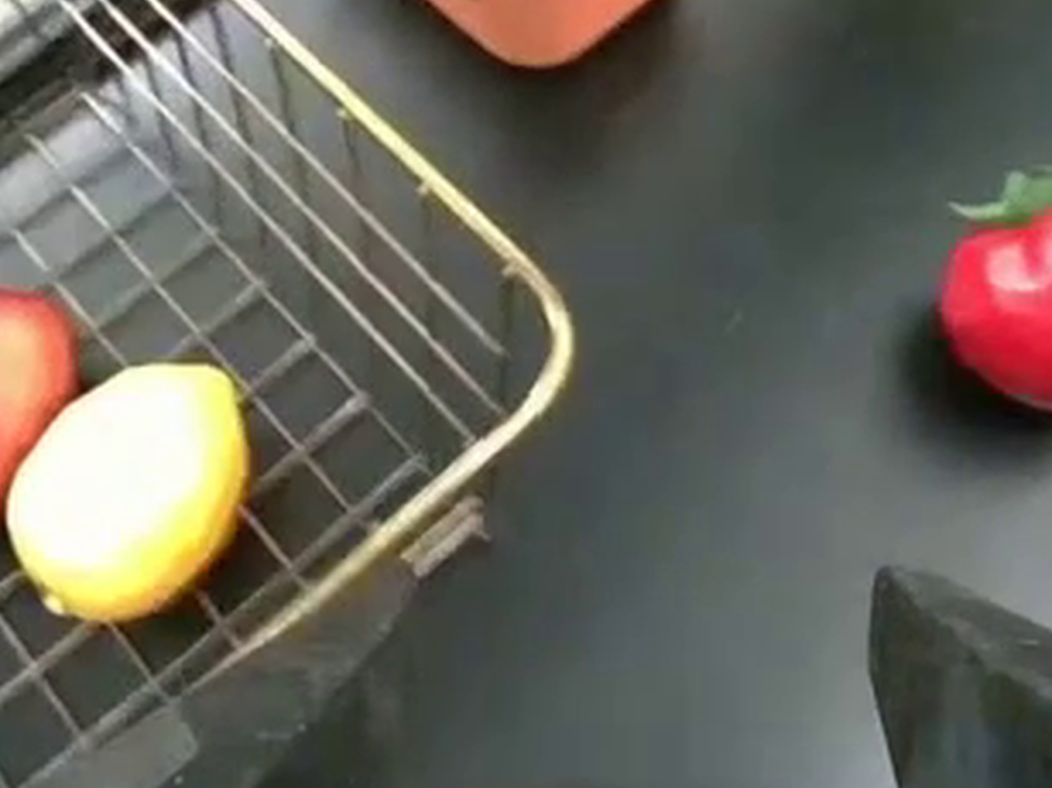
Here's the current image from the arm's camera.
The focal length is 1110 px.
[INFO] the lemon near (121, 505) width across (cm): 7
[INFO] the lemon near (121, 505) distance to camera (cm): 29
